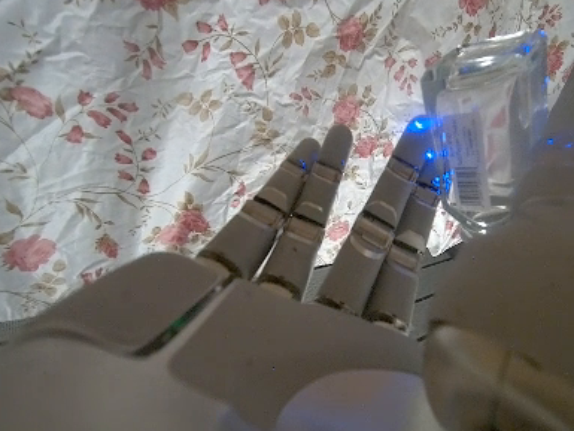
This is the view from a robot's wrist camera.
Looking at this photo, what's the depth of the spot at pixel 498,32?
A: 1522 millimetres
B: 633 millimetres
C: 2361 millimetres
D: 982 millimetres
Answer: B: 633 millimetres
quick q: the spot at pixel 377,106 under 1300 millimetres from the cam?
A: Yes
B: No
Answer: A: Yes
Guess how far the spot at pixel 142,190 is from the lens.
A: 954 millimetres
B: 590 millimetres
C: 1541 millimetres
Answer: B: 590 millimetres
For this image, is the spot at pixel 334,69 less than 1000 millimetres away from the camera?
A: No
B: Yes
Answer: B: Yes
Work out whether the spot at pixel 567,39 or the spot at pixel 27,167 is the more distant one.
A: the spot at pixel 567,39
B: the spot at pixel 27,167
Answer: A: the spot at pixel 567,39
